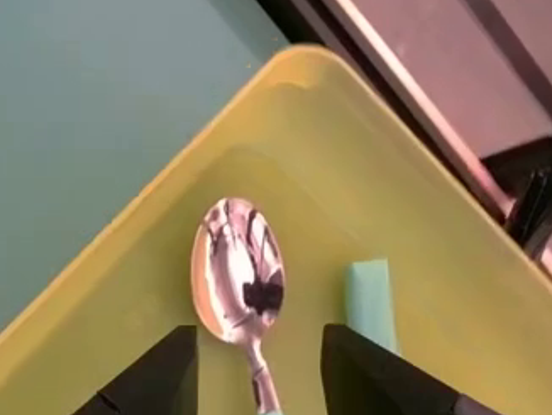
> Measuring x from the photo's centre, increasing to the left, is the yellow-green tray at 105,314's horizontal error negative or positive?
Positive
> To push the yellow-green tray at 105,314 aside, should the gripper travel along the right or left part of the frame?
Left
